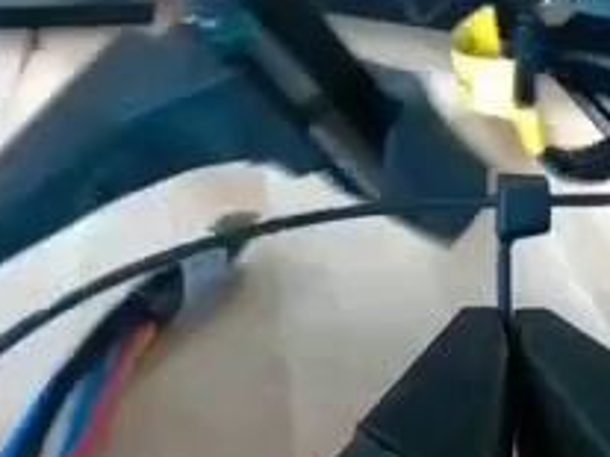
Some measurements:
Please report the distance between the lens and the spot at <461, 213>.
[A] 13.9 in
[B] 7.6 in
[B] 7.6 in
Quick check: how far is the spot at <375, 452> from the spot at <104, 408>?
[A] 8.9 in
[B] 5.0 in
[B] 5.0 in
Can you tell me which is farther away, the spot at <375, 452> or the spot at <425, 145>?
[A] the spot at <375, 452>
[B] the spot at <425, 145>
[B] the spot at <425, 145>
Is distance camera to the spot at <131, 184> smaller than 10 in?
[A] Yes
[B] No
[A] Yes
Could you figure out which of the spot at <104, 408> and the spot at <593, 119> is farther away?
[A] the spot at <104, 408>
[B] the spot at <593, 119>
[B] the spot at <593, 119>
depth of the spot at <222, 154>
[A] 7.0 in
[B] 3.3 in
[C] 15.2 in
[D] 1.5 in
[A] 7.0 in
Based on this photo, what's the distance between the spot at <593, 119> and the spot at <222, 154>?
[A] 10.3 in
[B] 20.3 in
[A] 10.3 in
